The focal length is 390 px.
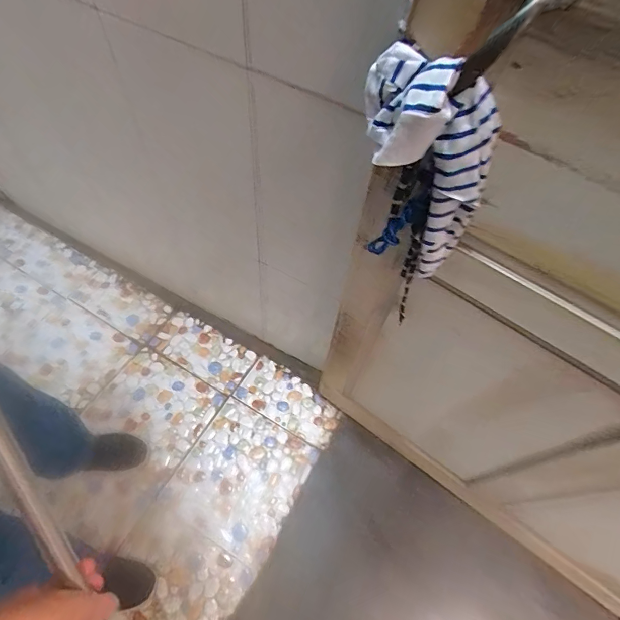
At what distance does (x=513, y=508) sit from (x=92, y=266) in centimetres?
129.4

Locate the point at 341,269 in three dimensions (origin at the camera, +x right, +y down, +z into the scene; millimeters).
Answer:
(61, -77, 757)

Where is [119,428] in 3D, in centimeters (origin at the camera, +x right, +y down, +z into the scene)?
(-49.0, 30.4, 100.3)

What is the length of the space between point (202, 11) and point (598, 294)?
524mm

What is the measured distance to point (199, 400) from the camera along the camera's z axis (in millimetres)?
1053

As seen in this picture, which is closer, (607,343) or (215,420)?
(607,343)

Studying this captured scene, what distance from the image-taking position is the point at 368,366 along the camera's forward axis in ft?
2.51

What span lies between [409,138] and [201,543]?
941mm

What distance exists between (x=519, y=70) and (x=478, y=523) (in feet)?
3.08

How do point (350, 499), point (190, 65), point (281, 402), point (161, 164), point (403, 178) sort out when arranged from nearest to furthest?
1. point (403, 178)
2. point (190, 65)
3. point (161, 164)
4. point (350, 499)
5. point (281, 402)

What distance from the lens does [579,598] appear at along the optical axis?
86.0cm

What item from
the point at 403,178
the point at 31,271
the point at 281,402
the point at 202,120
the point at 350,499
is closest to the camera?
the point at 403,178

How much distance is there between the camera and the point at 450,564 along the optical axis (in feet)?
2.87

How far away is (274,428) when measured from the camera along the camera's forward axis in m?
1.03

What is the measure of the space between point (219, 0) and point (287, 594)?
1046 mm

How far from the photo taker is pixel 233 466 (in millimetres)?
988

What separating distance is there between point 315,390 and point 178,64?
0.80m

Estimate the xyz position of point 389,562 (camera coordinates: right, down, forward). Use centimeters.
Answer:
(17.7, 56.2, 87.0)

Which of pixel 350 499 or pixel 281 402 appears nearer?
pixel 350 499

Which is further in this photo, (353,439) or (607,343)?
(353,439)

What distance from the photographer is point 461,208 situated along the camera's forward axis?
36.7 cm

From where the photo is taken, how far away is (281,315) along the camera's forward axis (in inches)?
45.32

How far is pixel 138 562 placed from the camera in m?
0.85
